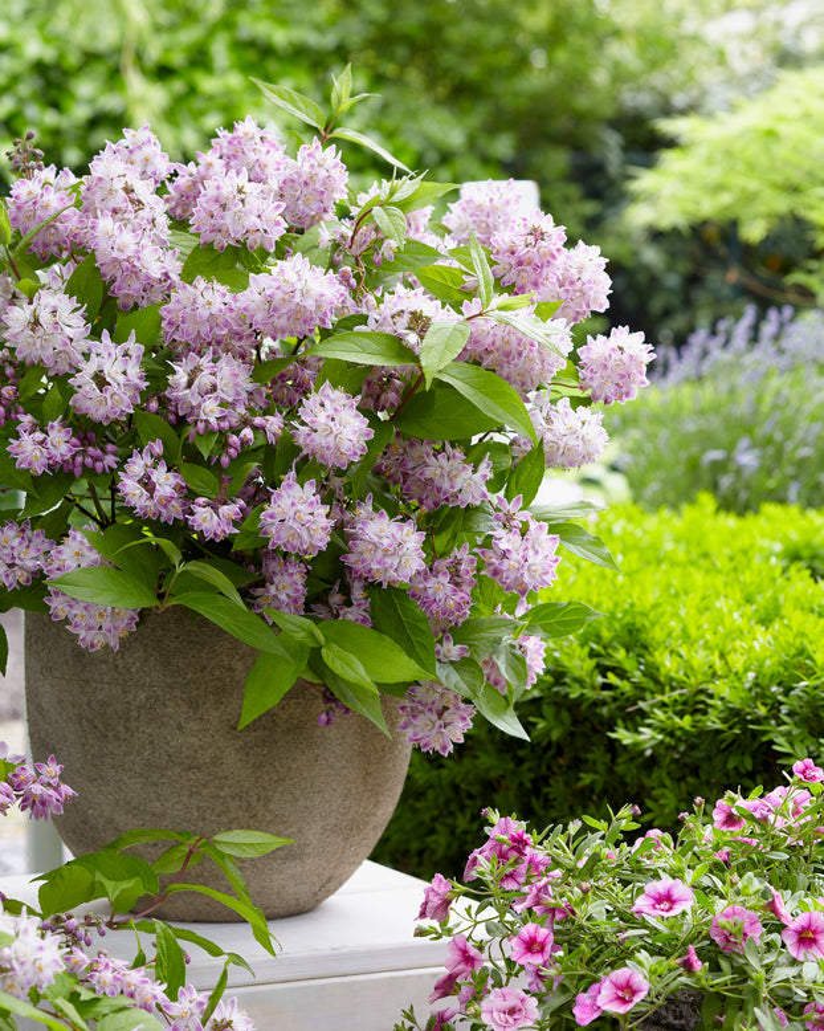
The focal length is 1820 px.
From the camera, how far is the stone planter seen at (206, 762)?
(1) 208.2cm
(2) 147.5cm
2

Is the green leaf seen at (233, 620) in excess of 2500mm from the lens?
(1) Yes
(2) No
2

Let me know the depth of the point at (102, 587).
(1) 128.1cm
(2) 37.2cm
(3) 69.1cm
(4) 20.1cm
1

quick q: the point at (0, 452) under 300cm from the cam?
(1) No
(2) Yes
2

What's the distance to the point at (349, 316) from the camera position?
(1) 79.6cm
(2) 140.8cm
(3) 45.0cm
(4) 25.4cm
2

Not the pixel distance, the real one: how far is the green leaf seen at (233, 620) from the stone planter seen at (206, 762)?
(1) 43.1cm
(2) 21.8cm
2

